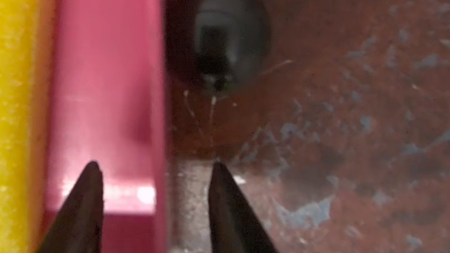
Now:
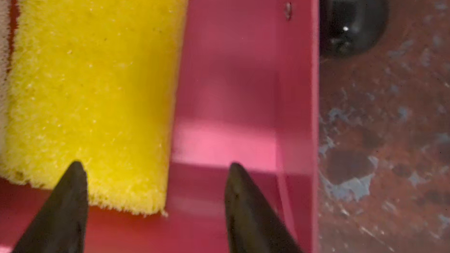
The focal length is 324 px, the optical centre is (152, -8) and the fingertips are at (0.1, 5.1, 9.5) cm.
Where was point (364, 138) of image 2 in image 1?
[322, 155]
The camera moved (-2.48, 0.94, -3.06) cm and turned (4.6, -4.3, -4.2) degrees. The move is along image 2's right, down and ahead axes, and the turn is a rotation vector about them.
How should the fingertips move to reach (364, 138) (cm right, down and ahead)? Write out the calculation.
In image 1: (322, 155)
Lens distortion: small
Corrected for the turn = (322, 155) rotated by (-4.6, 4.3, 4.2) degrees = (349, 212)
Parallax in y = 212 − 138 = 74 px
Pixels from centre = 212 − (-8) = 220 px
Depth = (focal length × move down − pixels from centre × move ahead) / parallax = (324 × 0.94 − 220 × (-3.06)) / 74 = (304.56 − (-673.2)) / 74 = 977.76 / 74 = 13.2 cm
Right of the camera ≈ 8.7 cm
Down from the camera ≈ 5.6 cm
Offset = (right, down, depth) − fingertips = (8.7, 5.6, 13.2) − (0.1, 5.1, 9.5) = (8.6, 0.5, 3.7) cm
Between the fingers? no
